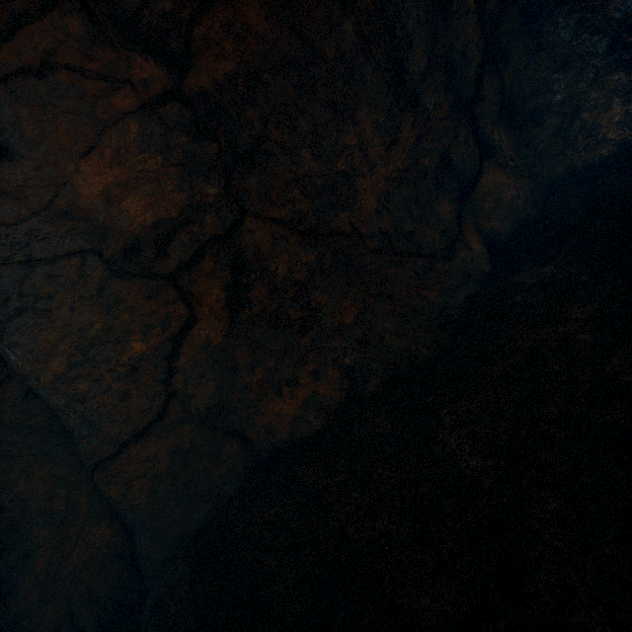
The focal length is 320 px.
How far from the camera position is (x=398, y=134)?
15.2ft

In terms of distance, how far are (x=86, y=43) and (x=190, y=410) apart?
369 cm

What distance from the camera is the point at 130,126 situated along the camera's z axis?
3.37 metres

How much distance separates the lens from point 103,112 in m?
3.18

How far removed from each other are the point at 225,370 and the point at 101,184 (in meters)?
2.41

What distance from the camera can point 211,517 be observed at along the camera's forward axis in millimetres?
2943

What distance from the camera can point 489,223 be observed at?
5.17 m

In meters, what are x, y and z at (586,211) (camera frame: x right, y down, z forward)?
(3.42, -1.32, 4.00)

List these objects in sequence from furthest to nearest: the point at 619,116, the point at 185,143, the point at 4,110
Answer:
the point at 619,116, the point at 185,143, the point at 4,110

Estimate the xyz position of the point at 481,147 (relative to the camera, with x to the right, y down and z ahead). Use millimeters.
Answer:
(2654, -2702, 5070)

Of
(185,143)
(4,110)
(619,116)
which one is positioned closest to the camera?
(4,110)

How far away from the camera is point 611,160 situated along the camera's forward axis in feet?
15.4

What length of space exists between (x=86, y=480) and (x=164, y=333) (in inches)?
64.7

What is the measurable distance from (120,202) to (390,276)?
10.6ft

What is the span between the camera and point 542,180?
5.43 metres

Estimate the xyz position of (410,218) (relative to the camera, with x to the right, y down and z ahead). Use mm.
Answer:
(1405, -1449, 4707)

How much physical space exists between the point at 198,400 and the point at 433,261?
11.6ft

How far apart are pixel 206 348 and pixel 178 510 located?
5.27 feet

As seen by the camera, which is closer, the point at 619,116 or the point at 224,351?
the point at 224,351

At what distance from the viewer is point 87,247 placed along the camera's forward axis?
10.7 feet

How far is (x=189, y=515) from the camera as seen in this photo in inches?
116

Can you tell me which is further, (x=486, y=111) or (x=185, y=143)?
(x=486, y=111)

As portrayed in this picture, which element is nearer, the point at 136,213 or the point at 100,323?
the point at 100,323
